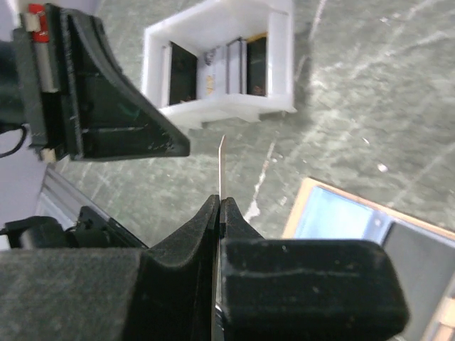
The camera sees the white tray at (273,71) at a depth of 11.4 in.
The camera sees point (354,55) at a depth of 11.2 in.
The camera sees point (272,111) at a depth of 12.7 in.
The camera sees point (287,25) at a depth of 11.6 in.
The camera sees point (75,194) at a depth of 22.4 in.
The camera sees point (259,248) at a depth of 1.3 in.
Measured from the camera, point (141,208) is 17.8 in away.
